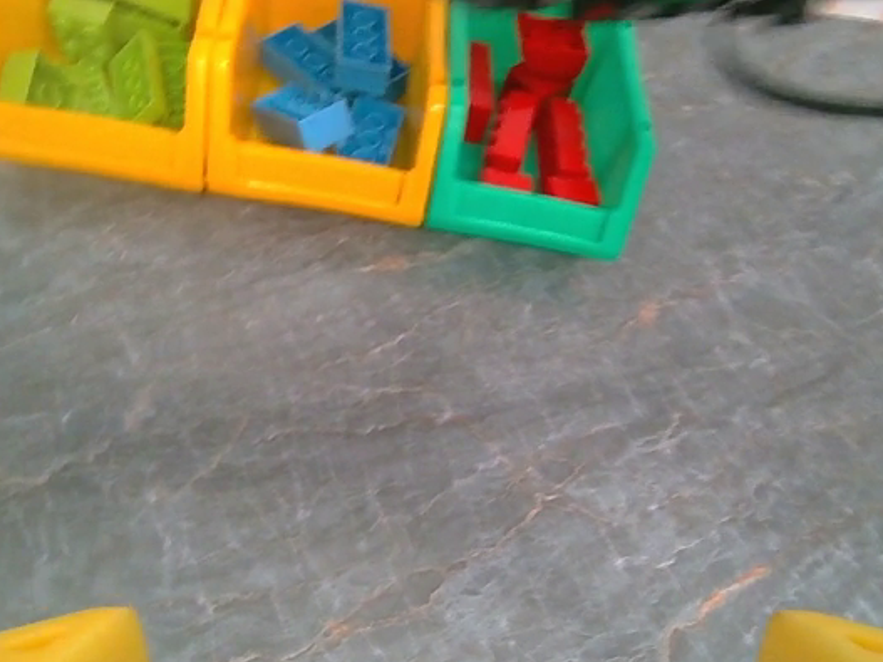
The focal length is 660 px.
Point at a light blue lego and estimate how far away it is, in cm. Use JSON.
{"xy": [377, 119], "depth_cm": 39.9}
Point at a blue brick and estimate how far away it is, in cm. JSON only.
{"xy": [300, 118], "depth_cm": 36.3}
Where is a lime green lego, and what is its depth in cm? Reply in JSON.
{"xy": [136, 76], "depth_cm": 38.3}
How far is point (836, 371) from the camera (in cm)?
44.0
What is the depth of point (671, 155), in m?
0.49
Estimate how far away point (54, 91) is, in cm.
35.3
